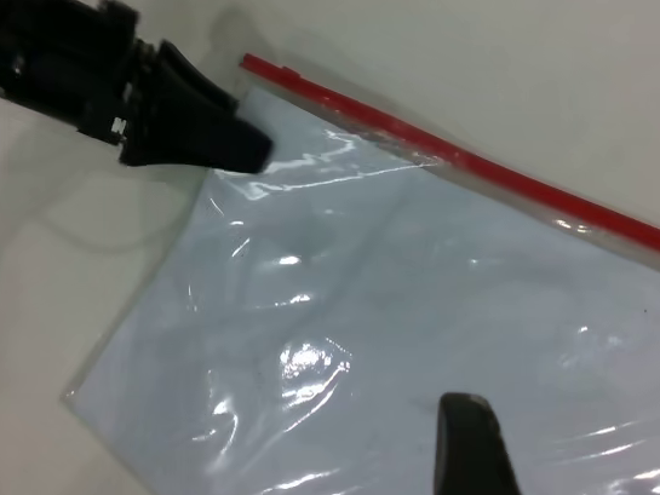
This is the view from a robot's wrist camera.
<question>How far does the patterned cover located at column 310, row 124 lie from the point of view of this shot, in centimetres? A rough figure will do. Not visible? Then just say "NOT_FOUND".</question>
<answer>NOT_FOUND</answer>
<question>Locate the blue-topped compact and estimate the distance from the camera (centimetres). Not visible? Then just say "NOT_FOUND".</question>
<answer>NOT_FOUND</answer>
